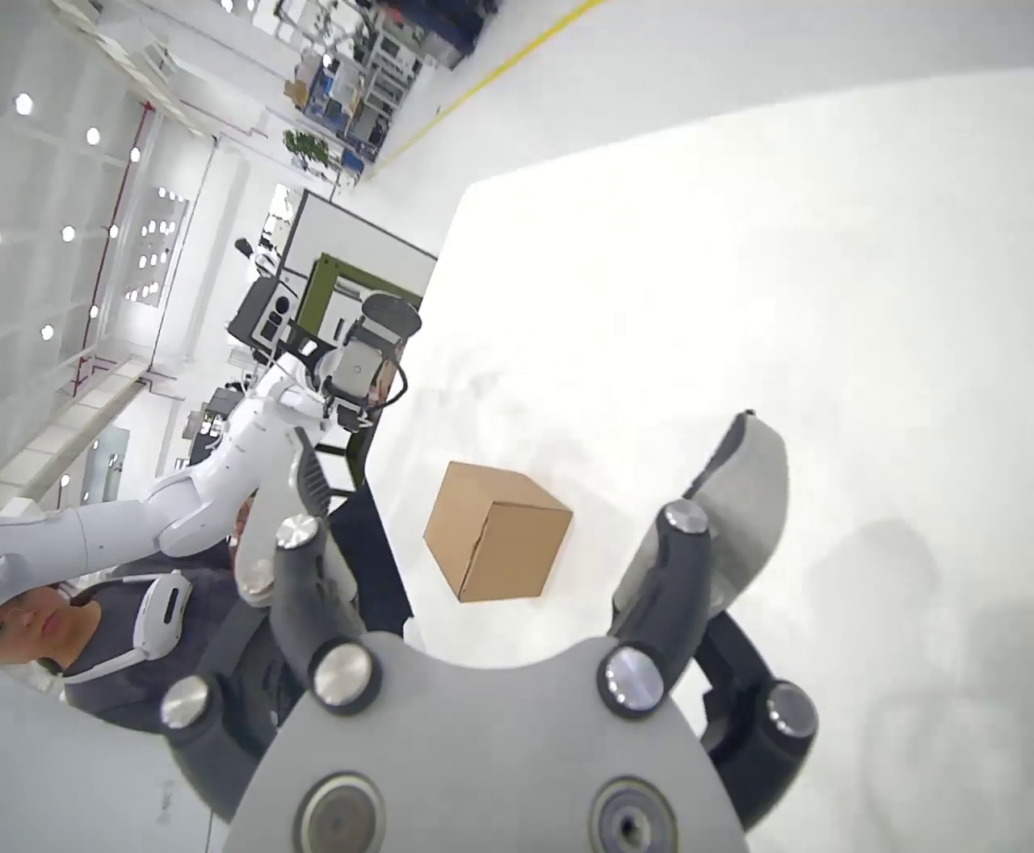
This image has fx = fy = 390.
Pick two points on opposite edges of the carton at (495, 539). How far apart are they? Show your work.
Actual size ≈ 11.8 cm
Edge pixels: (429, 515), (554, 561)
Size in pixels = √((554 − 429)² + (561 − 515)²) = 133 px
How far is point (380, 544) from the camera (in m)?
0.78
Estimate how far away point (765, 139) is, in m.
0.25
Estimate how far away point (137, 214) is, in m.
5.26
